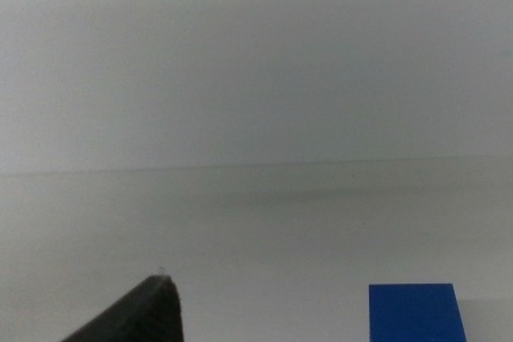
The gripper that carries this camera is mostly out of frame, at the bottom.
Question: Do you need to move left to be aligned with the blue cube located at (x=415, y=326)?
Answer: No

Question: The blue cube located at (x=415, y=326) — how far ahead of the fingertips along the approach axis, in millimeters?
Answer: 176 mm

